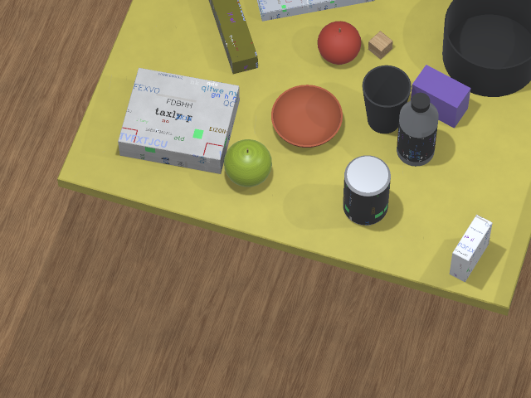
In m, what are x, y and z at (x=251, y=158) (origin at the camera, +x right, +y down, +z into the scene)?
(-0.022, -0.065, 3.584)

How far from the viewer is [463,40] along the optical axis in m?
3.764

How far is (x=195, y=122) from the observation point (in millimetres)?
3641

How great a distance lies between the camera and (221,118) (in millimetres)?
3644

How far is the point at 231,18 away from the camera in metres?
3.748

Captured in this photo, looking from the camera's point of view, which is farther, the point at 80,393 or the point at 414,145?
the point at 80,393

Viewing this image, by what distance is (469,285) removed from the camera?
3.553m

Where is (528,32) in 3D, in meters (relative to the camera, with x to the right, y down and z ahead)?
(0.447, -0.283, 3.770)

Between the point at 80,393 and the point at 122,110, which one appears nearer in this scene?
the point at 122,110

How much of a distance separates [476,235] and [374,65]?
0.402m

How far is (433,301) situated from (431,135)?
1026mm

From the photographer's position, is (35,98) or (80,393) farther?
(35,98)

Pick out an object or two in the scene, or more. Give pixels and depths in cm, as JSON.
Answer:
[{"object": "box", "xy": [179, 120], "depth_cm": 364.3}, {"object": "cube", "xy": [380, 45], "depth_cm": 373.2}]

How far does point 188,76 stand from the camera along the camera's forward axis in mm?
3683

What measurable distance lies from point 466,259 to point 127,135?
23.48 inches

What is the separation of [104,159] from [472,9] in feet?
2.223

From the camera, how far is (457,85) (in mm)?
3649

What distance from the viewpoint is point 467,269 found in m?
3.514
